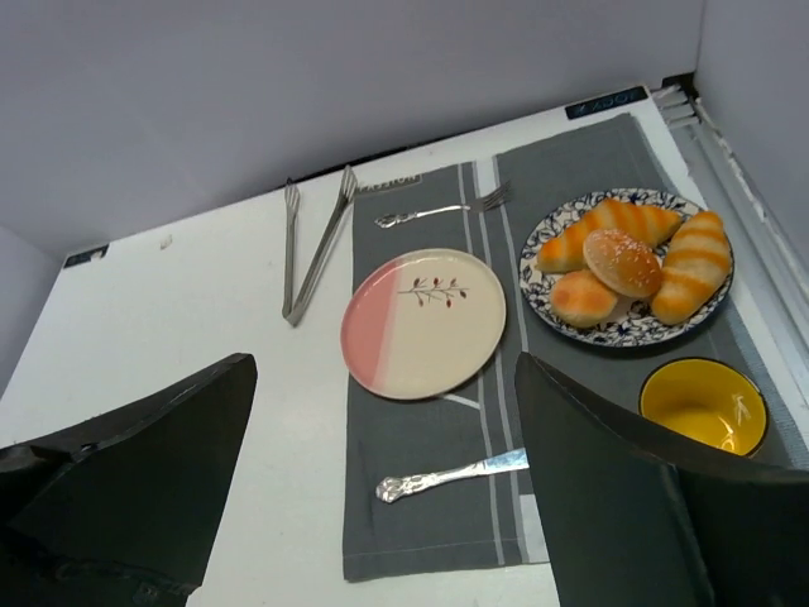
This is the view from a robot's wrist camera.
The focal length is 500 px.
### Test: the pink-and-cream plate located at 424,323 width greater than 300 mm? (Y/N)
N.

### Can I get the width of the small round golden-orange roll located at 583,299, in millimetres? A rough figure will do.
About 61 mm.

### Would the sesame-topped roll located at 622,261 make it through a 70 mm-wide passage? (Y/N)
Y.

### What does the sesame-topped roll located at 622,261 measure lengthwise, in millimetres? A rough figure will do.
About 82 mm.

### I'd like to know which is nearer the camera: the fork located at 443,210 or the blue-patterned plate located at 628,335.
The blue-patterned plate.

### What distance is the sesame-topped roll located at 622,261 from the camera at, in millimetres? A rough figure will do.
About 475 mm.

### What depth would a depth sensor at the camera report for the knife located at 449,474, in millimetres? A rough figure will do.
About 497 mm.

